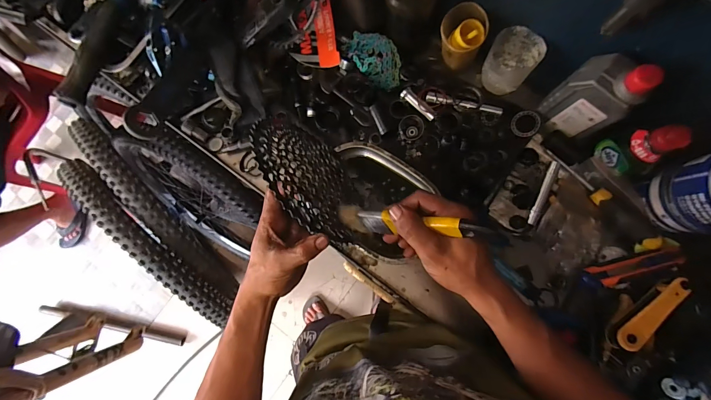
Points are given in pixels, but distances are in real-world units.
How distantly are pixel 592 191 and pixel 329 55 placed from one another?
0.477m

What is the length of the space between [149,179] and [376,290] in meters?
0.922

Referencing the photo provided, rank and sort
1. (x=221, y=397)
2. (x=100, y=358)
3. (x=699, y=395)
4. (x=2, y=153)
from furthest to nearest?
(x=2, y=153) > (x=100, y=358) > (x=699, y=395) > (x=221, y=397)

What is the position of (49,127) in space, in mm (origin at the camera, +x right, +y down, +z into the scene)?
(-1462, -349, 1564)

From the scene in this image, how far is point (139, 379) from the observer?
4.594 ft

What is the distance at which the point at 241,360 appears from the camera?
37.0cm

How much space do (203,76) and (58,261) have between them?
58.53 inches

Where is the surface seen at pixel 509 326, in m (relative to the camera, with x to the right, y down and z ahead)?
(0.149, 0.123, 0.317)

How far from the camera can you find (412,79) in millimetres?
562

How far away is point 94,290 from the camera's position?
1.433m

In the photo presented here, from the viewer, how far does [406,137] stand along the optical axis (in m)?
0.560

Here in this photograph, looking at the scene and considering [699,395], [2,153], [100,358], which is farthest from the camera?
[2,153]

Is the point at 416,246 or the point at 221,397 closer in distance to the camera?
the point at 416,246

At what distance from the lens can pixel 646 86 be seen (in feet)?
1.229

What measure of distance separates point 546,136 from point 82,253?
6.076 feet

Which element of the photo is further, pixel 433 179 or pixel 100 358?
pixel 100 358

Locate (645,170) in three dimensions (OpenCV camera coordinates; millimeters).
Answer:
(396, -40, 446)

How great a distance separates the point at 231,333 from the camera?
0.372 metres

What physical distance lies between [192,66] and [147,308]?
125.7 cm

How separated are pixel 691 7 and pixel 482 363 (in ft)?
1.395

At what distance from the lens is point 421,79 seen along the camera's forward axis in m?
0.553

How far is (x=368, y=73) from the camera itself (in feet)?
1.901

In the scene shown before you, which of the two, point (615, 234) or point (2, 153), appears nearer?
point (615, 234)
